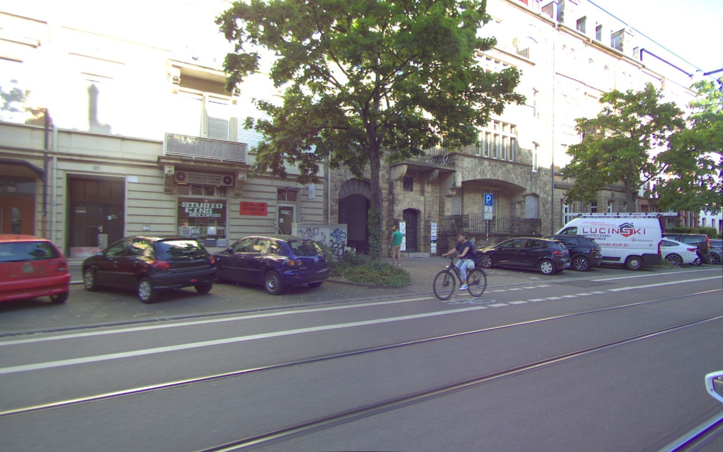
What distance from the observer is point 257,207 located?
1680cm

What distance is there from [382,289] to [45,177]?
12.5m

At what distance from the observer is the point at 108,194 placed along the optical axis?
15.1 metres

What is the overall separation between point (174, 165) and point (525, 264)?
15.8 meters

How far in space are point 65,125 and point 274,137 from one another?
8501 mm

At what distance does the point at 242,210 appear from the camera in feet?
54.0

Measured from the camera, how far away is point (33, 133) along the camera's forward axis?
12.9 meters

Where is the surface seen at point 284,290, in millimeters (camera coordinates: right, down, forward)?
(-2077, 1534, 9640)

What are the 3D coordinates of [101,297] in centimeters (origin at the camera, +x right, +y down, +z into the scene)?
(-587, 148, 829)

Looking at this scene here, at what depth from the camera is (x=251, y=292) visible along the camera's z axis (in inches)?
362

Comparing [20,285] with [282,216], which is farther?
[282,216]

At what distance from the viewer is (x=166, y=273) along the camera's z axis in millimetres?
8115

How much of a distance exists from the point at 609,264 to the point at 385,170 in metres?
12.0

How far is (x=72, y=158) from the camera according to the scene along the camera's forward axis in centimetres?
1342

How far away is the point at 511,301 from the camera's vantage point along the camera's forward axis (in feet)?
27.1

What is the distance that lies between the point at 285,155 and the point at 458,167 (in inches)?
418

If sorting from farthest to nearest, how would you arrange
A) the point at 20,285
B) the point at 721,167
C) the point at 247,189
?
1. the point at 721,167
2. the point at 247,189
3. the point at 20,285

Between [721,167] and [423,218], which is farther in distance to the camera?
[721,167]

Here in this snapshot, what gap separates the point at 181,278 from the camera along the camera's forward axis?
333 inches

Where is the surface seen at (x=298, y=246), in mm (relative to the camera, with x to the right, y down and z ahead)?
(-1749, 447, 9772)

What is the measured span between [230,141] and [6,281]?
30.8ft

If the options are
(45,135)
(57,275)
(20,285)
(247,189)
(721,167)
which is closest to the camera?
(20,285)
